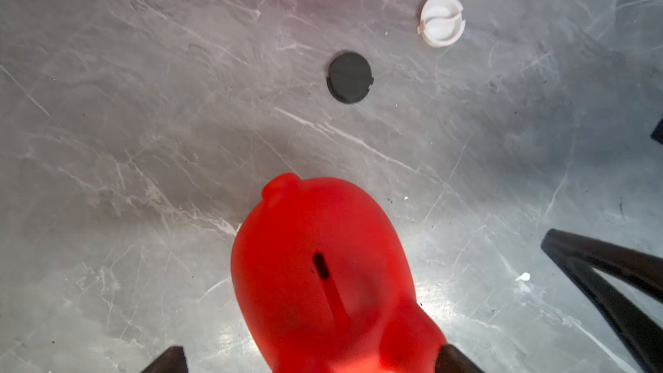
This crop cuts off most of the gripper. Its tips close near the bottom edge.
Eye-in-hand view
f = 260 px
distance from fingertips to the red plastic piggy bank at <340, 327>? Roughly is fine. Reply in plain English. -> The distance from the fingertips to the red plastic piggy bank at <340, 327> is 2 cm.
